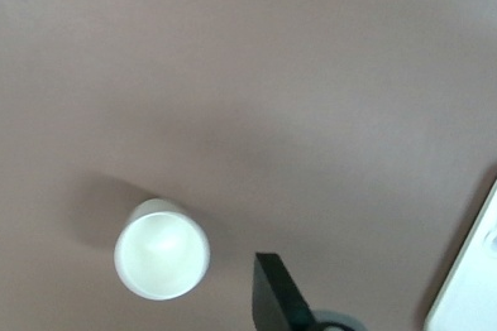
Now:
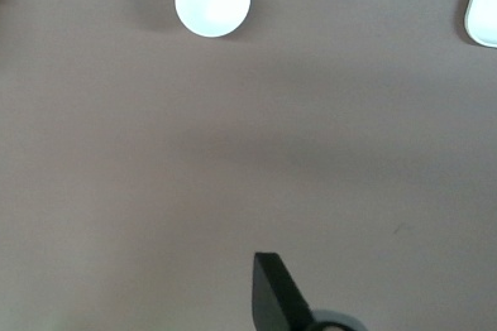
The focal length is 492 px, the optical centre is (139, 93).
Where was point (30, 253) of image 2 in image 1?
out of view
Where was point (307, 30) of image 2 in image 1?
hidden
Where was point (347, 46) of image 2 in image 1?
hidden
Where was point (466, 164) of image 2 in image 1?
out of view
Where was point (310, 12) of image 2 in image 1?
hidden
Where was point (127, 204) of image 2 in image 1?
out of view
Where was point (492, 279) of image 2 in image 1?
out of view
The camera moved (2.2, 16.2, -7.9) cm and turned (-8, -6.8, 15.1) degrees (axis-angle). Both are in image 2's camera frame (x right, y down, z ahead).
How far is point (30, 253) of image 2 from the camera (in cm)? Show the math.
Same point in image 1: out of view, so can't triangulate
Depth ≈ 67.5 cm
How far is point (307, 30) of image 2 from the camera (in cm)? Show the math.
Same point in image 1: hidden, so can't triangulate
Depth ≈ 59.1 cm
